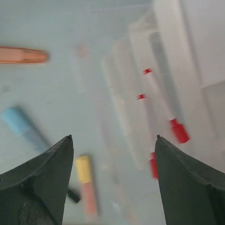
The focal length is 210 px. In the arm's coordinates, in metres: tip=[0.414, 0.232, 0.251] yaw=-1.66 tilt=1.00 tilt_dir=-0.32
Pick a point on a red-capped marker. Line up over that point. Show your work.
Red-capped marker: pixel (162, 105)
Where the gripper would land: (71, 134)
Error right in the image: about 0.093 m
Error up in the image: about 0.038 m
Image right, in the arm's axes = (cos(yaw), sin(yaw)) = (cos(-1.66), sin(-1.66)) = (-0.089, -0.996)
Image up, in the arm's axes = (-sin(yaw), cos(yaw)) = (0.996, -0.089)
Move = error right * image right + error up * image up = 0.093 * (-0.089, -0.996) + 0.038 * (0.996, -0.089) = (0.030, -0.096) m
Target = tip + move = (0.414, 0.232) + (0.030, -0.096) = (0.444, 0.136) m
Distance to move = sqrt(0.030^2 + (-0.096)^2) = 0.101 m
Lined up before moving (within 0.02 m)? 0.101 >= 0.02, so no
